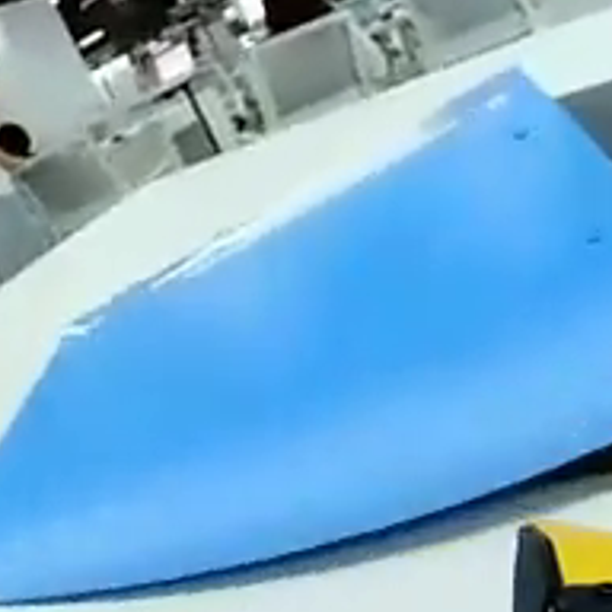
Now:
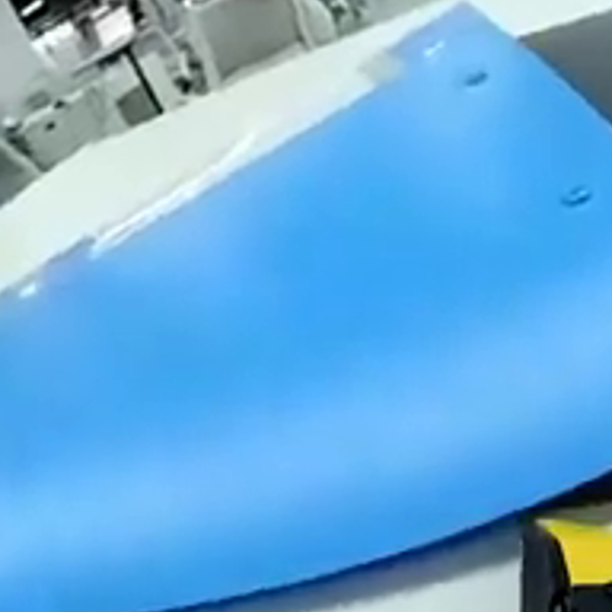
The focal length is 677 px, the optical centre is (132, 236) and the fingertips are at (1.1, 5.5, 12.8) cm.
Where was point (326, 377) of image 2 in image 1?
[373, 392]
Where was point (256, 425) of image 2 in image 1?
[314, 431]
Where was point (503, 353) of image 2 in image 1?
[513, 373]
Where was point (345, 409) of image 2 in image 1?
[387, 417]
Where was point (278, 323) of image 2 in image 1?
[331, 345]
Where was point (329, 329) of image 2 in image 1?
[377, 355]
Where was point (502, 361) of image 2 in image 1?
[512, 380]
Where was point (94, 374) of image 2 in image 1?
[174, 389]
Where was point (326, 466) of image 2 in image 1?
[370, 462]
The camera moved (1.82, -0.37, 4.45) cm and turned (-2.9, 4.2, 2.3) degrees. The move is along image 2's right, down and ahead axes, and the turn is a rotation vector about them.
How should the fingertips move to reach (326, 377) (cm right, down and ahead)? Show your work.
Match in image 1: (373, 392)
Lens distortion: too large to triangulate
Depth by eye: about 17.9 cm
Right of the camera: about 5.4 cm
Down from the camera: about 3.9 cm
From the fingertips = (right, down, depth) - fingertips = (5.4, 3.9, 17.9) - (1.1, 5.5, 12.8) = (4.3, -1.6, 5.1) cm
Between the fingers? no
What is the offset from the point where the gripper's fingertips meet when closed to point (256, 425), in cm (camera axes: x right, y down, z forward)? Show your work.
Match in image 1: (314, 431)
Lens distortion: too large to triangulate
Depth by eye: about 18.5 cm
Right of the camera: about 3.5 cm
Down from the camera: about 5.4 cm
From the fingertips = (right, down, depth) - fingertips = (3.5, 5.4, 18.5) - (1.1, 5.5, 12.8) = (2.4, -0.1, 5.7) cm
Between the fingers? no
